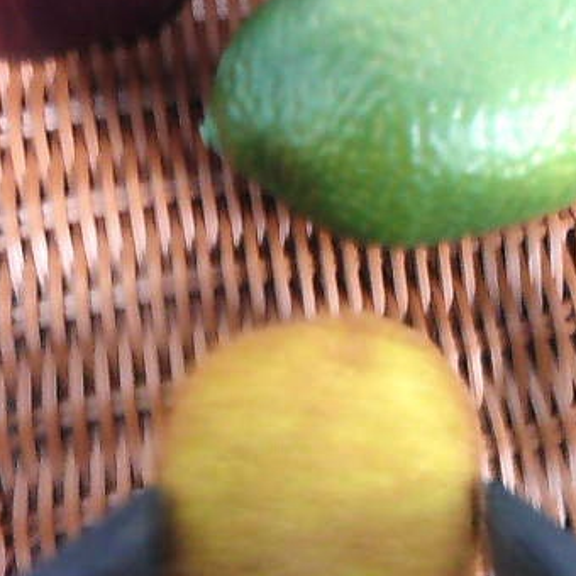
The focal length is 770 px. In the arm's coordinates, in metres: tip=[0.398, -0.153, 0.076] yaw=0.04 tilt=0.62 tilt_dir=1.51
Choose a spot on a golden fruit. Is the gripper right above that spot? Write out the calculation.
Golden fruit: pixel (321, 505)
Spot straight below the gripper: (330, 504)
Gap right in the picture ≈ -0.002 m
Gap up in the picture ≈ -0.001 m
Picture right, in the arm's axes = (cos(yaw), sin(yaw)) = (cos(0.04), sin(0.04)) = (0.999, 0.040)
Picture up, in the arm's axes = (-sin(yaw), cos(yaw)) = (-0.040, 0.999)
Move = gap right × picture right + gap up × picture up = -0.002 × (0.999, 0.040) + (-0.001) × (-0.040, 0.999) = (-0.002, -0.001) m
Target = tip + move = (0.398, -0.153) + (-0.002, -0.001) = (0.396, -0.154) m
Length of the move = √((-0.002)² + (-0.001)²) = 0.002 m
Lined up (within 0.02 m)? 0.002 < 0.02, so yes
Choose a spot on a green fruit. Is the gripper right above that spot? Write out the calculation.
Green fruit: pixel (439, 73)
Spot straight below the gripper: (330, 504)
Gap right in the picture ≈ 0.018 m
Gap up in the picture ≈ 0.068 m
Picture right, in the arm's axes = (cos(yaw), sin(yaw)) = (cos(0.04), sin(0.04)) = (0.999, 0.040)
Picture up, in the arm's axes = (-sin(yaw), cos(yaw)) = (-0.040, 0.999)
Move = gap right × picture right + gap up × picture up = 0.018 × (0.999, 0.040) + 0.068 × (-0.040, 0.999) = (0.015, 0.069) m
Target = tip + move = (0.398, -0.153) + (0.015, 0.069) = (0.413, -0.084) m
Length of the move = √(0.015² + 0.069²) = 0.071 m
Lined up (within 0.02 m)? 0.071 ≥ 0.02, so no
